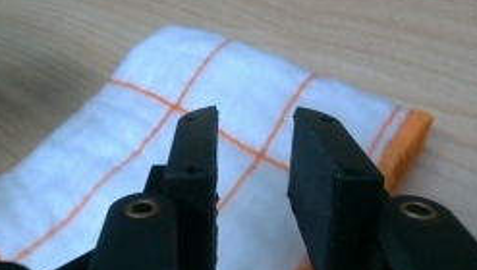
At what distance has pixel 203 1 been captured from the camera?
0.789 ft

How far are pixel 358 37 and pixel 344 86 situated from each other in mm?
37

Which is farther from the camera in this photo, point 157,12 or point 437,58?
point 157,12

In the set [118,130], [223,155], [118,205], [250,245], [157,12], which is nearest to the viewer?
[118,205]

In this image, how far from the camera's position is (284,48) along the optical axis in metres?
0.20

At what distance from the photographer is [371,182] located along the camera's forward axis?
72 millimetres

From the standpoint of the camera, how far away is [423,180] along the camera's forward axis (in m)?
0.15

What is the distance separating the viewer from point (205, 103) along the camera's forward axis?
0.18m

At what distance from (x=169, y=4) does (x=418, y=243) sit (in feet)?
0.71

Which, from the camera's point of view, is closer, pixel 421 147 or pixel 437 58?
pixel 421 147

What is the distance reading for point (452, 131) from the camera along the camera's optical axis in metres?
0.16

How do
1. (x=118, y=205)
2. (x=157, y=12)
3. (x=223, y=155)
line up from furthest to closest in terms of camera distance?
1. (x=157, y=12)
2. (x=223, y=155)
3. (x=118, y=205)

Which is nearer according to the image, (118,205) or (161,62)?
(118,205)

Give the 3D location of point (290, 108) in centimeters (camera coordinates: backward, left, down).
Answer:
(-17.3, -2.1, -1.1)

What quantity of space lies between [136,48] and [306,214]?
0.493ft

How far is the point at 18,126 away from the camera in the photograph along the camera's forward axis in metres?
0.22

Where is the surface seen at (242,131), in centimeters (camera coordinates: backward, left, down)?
(-16.9, -0.1, -0.1)

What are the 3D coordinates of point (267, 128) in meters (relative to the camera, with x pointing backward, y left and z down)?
(-0.169, -0.011, -0.003)

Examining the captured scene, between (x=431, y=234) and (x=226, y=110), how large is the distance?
119 mm

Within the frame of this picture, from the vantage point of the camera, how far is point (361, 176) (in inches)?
2.86

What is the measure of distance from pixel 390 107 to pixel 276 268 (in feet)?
0.24

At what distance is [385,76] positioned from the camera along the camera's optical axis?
18.1 centimetres

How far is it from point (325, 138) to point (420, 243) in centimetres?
3.0
